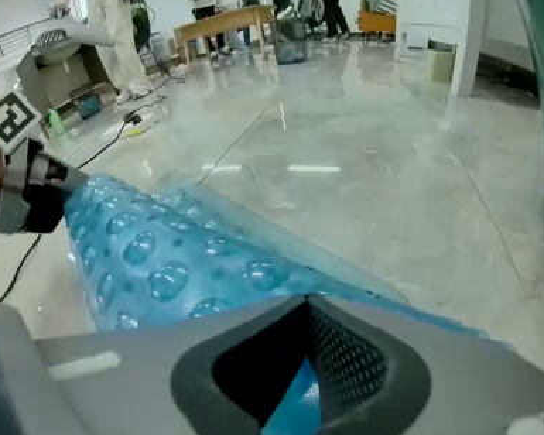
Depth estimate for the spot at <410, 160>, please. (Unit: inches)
10.0in.
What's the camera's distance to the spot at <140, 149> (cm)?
Close to 49.3cm.
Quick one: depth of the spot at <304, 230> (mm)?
The spot at <304, 230> sits about 209mm away.
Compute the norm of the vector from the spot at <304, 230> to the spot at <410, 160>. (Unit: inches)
Approximately 7.6in.
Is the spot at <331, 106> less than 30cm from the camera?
No.
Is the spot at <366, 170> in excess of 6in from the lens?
Yes.
